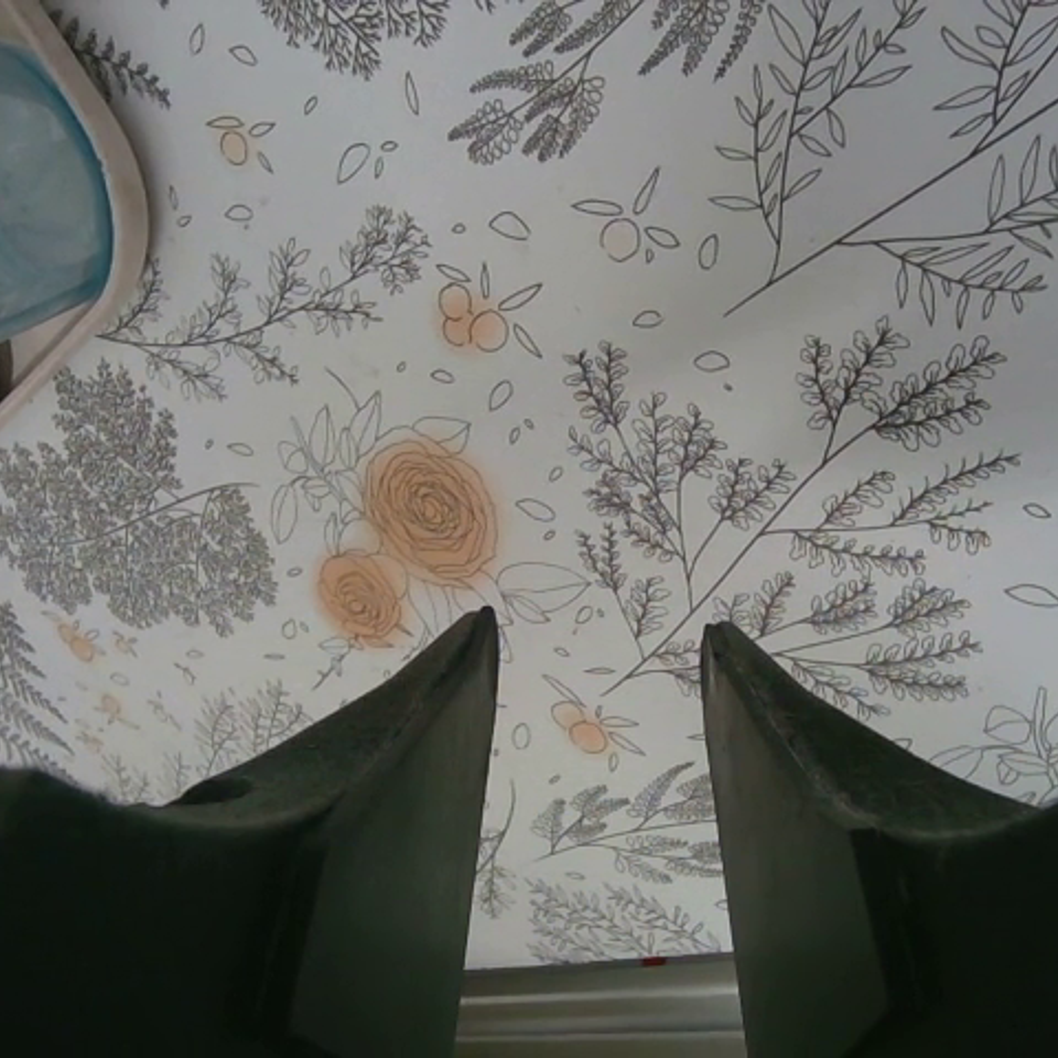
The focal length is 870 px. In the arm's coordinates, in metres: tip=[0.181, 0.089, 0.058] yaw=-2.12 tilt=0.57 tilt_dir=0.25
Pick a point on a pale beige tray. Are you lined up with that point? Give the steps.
Pale beige tray: at (111, 142)
Spot straight below the gripper: (693, 522)
Gap right in the picture ~ -0.136 m
Gap up in the picture ~ 0.073 m
Picture right, in the arm's axes = (cos(yaw), sin(yaw)) = (cos(-2.12), sin(-2.12)) = (-0.522, -0.853)
Picture up, in the arm's axes = (-sin(yaw), cos(yaw)) = (0.853, -0.522)
Move = gap right * picture right + gap up * picture up = -0.136 * (-0.522, -0.853) + 0.073 * (0.853, -0.522) = (0.133, 0.078) m
New position = tip + move = (0.181, 0.089) + (0.133, 0.078) = (0.314, 0.167) m
Length of the move = sqrt(0.133**2 + 0.078**2) = 0.154 m
Lined up (within 0.02 m)? 0.154 >= 0.02, so no
